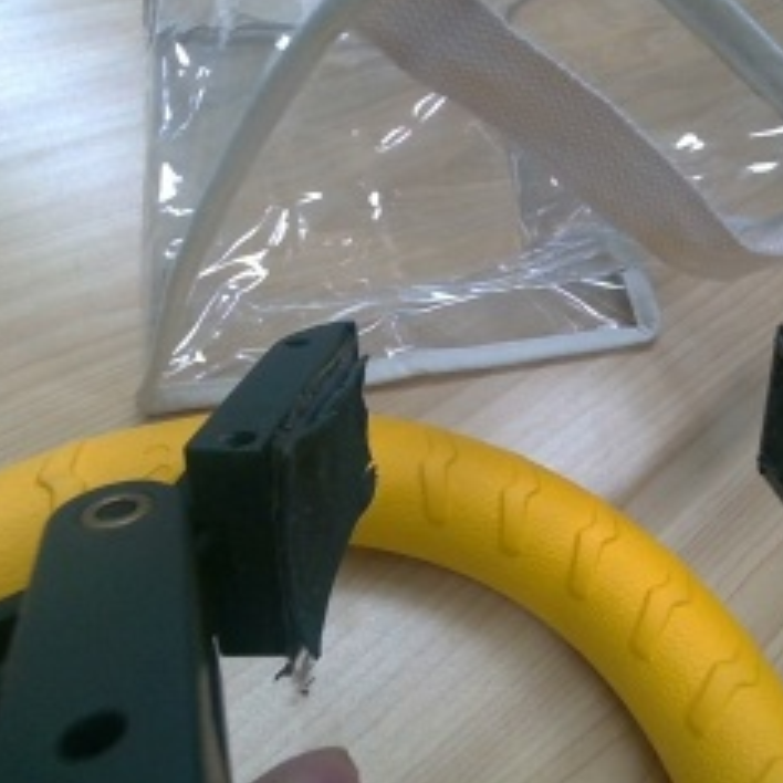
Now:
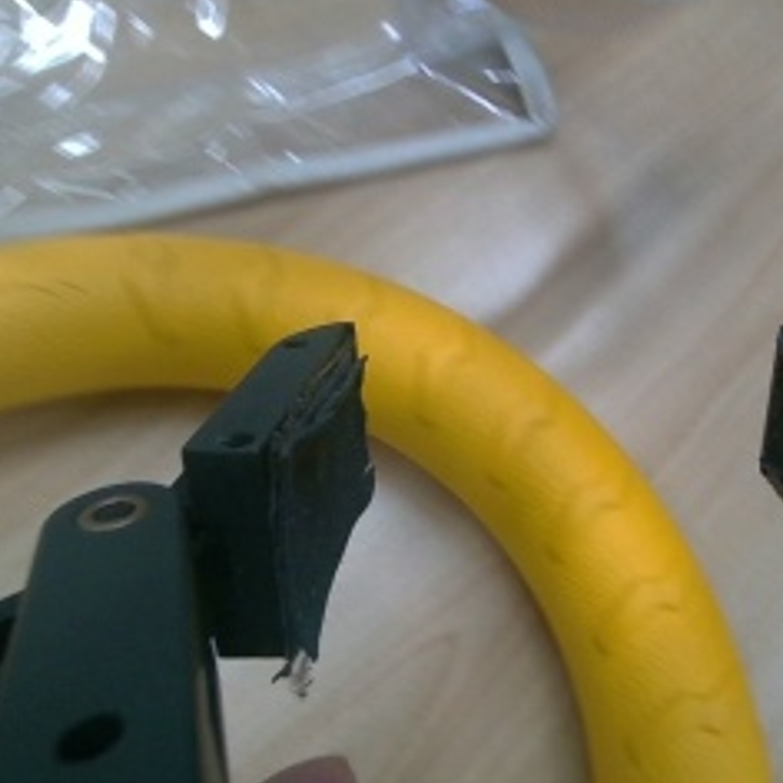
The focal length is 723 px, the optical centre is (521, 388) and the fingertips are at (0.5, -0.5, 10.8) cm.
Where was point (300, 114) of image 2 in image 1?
[448, 311]
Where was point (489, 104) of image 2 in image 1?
[604, 314]
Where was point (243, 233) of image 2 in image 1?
[395, 409]
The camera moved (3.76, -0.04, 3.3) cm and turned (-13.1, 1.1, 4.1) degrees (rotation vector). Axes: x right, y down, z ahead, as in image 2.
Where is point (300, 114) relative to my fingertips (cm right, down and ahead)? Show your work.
Match in image 1: (448, 311)
Lens distortion: small
With the camera's turn undone = (448, 311) rotated by (13.1, -1.1, -4.1) degrees = (418, 143)
Parallax in x = 418 − 300 = 118 px
Pixels from centre = 418 − 521 = -103 px
Depth = (focal length × move right − pixels from centre × move ahead) ÷ parallax = (723 × 3.76 − (-103) × 3.3) ÷ 118 = (2718.48 − (-339.9)) ÷ 118 = 3058.38 ÷ 118 = 25.9 cm
Right of the camera = (x − centre x) × depth ÷ focal length = (300 − 521) × 25.9 ÷ 723 = -7.9 cm
Down from the camera = (y − centre y) × depth ÷ focal length = (114 − 388) × 25.9 ÷ 723 = -9.8 cm
From the fingertips = (right, down, depth) − fingertips = (-7.9, -9.8, 25.9) − (0.5, -0.5, 10.8) = (-8.4, -9.3, 15.1) cm
Between the fingers? no
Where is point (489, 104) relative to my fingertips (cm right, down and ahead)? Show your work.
Match in image 1: (604, 314)
Lens distortion: small
With the camera's turn undone = (604, 314) rotated by (13.1, -1.1, -4.1) degrees = (582, 135)
Parallax in x = 582 − 489 = 93 px
Pixels from centre = 582 − 521 = 61 px
Depth = (focal length × move right − pixels from centre × move ahead) ÷ parallax = (723 × 3.76 − 61 × 3.3) ÷ 93 = (2718.48 − 201.3) ÷ 93 = 2517.18 ÷ 93 = 27.1 cm
Right of the camera = (x − centre x) × depth ÷ focal length = (489 − 521) × 27.1 ÷ 723 = -1.2 cm
Down from the camera = (y − centre y) × depth ÷ focal length = (104 − 388) × 27.1 ÷ 723 = -10.6 cm
From the fingertips = (right, down, depth) − fingertips = (-1.2, -10.6, 27.1) − (0.5, -0.5, 10.8) = (-1.7, -10.1, 16.3) cm
Between the fingers? no
